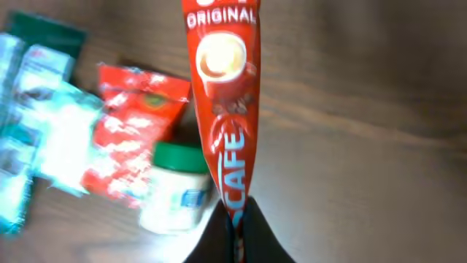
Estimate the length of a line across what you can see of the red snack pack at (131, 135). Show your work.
True span ≈ 15.5 cm
Edge pixels: (117, 198), (146, 72)
Span in pixels = √((146 - 117)² + (198 - 72)²) = 129 px
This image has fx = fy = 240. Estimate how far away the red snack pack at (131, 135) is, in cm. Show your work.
Distance from the camera = focal length · true span / span in pixels = 240 · 15.5 / 129 = 28.8 cm
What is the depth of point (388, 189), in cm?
25.2
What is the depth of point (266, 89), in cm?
27.9
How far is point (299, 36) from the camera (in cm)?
27.5
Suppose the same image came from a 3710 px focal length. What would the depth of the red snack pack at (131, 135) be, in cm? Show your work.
Distance from the camera = focal length · true span / span in pixels = 3710 · 15.5 / 129 = 445.8 cm
